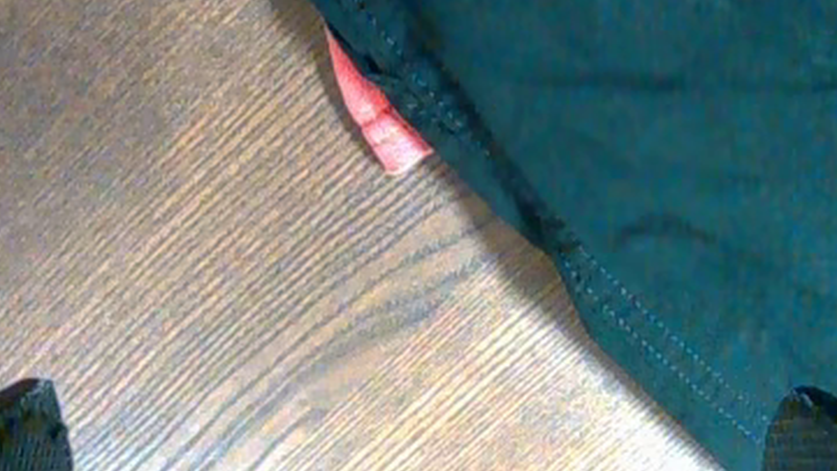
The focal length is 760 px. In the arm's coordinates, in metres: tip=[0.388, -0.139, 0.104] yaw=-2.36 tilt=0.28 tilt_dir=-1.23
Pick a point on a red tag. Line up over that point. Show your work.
Red tag: at (379, 117)
Where the gripper would land: (366, 202)
Offset right in the picture ≈ 0.003 m
Offset up in the picture ≈ 0.025 m
Picture right, in the arm's axes = (cos(yaw), sin(yaw)) = (cos(-2.36), sin(-2.36)) = (-0.710, -0.704)
Picture up, in the arm's axes = (-sin(yaw), cos(yaw)) = (0.704, -0.710)
Move = offset right · picture right + offset up · picture up = 0.003 · (-0.710, -0.704) + 0.025 · (0.704, -0.710) = (0.015, -0.020) m
Goal = tip + move = (0.388, -0.139) + (0.015, -0.020) = (0.403, -0.159) m
Length of the move = √(0.015² + (-0.020)²) = 0.025 m
Lined up to begin with (within 0.02 m)? 0.025 ≥ 0.02, so no
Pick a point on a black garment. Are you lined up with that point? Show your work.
Black garment: at (794, 12)
Where the gripper would land: (366, 202)
Offset right in the picture ≈ 0.118 m
Offset up in the picture ≈ 0.052 m
Picture right, in the arm's axes = (cos(yaw), sin(yaw)) = (cos(-2.36), sin(-2.36)) = (-0.710, -0.704)
Picture up, in the arm's axes = (-sin(yaw), cos(yaw)) = (0.704, -0.710)
Move = offset right · picture right + offset up · picture up = 0.118 · (-0.710, -0.704) + 0.052 · (0.704, -0.710) = (-0.047, -0.120) m
Goal = tip + move = (0.388, -0.139) + (-0.047, -0.120) = (0.341, -0.259) m
Length of the move = √((-0.047)² + (-0.120)²) = 0.129 m
Lined up (within 0.02 m)? 0.129 ≥ 0.02, so no
